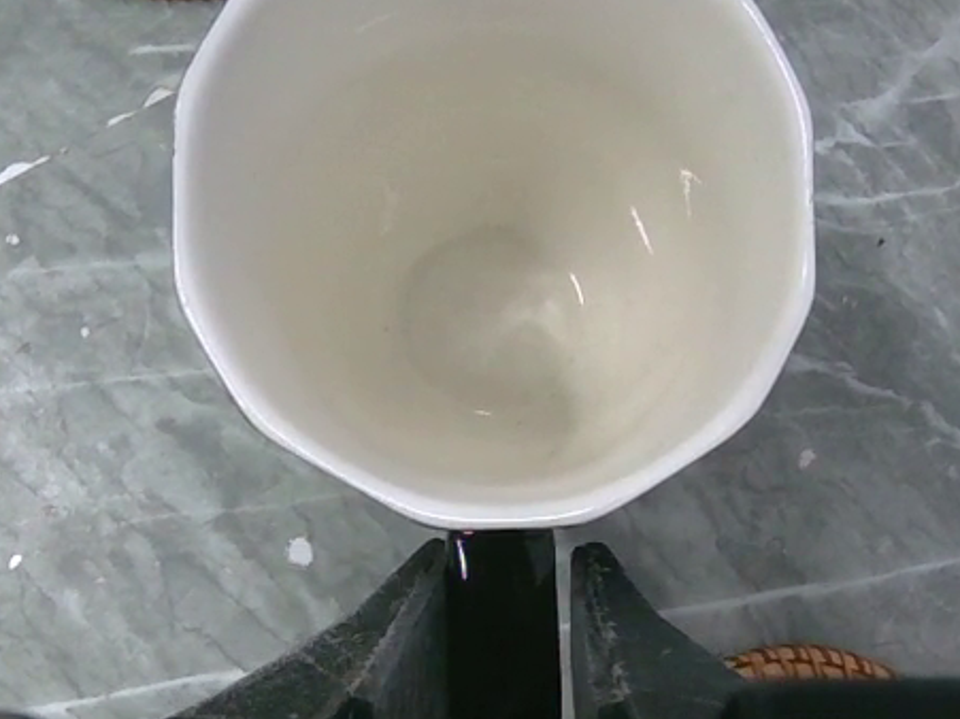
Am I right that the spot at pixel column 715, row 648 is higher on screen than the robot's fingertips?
no
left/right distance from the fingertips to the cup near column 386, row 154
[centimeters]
1.9 cm left
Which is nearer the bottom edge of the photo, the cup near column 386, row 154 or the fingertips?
the fingertips
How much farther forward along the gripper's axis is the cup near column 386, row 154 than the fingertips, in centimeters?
about 4.2 cm
